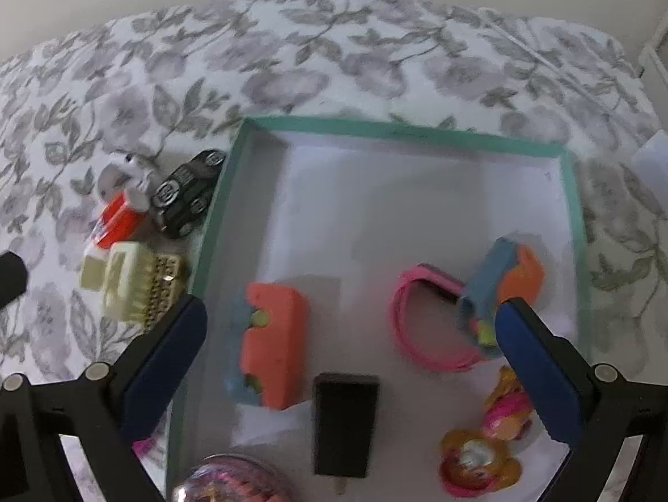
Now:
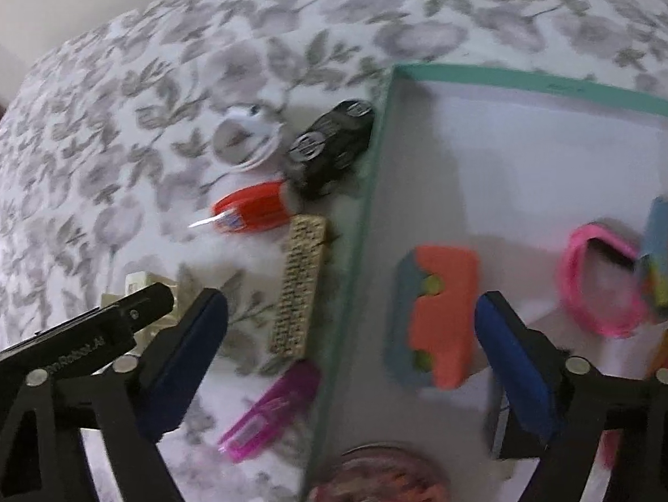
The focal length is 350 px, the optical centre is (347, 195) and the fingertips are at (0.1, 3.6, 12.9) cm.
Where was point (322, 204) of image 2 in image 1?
[182, 243]
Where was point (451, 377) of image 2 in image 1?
[278, 400]
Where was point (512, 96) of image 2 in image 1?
[359, 143]
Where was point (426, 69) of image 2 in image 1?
[276, 121]
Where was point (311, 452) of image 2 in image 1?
[169, 457]
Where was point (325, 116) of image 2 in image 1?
[183, 165]
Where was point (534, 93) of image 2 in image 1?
[380, 140]
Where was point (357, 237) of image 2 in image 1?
[198, 276]
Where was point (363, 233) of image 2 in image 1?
[205, 272]
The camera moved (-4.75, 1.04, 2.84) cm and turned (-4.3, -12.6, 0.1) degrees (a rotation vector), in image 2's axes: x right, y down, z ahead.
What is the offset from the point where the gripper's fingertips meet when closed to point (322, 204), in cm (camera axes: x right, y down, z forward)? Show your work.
In image 1: (182, 243)
Lens distortion: too large to triangulate
Depth by eye ≈ 21.5 cm
Right of the camera = (x - centre x) · depth / focal length = (322 - 347) · 21.5 / 350 = -1.5 cm
Down from the camera = (y - centre y) · depth / focal length = (204 - 195) · 21.5 / 350 = 0.6 cm
Offset = (right, down, depth) - fingertips = (-1.5, 0.6, 21.5) - (0.1, 3.6, 12.9) = (-1.6, -3.0, 8.6) cm
Between the fingers? no
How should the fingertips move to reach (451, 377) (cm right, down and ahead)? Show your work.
In image 1: (278, 400)
Lens distortion: too large to triangulate
Depth by eye ≈ 13.9 cm
Right of the camera ≈ 4.7 cm
Down from the camera ≈ 8.3 cm
Offset = (right, down, depth) - fingertips = (4.7, 8.3, 13.9) - (0.1, 3.6, 12.9) = (4.6, 4.7, 1.0) cm
Between the fingers? no
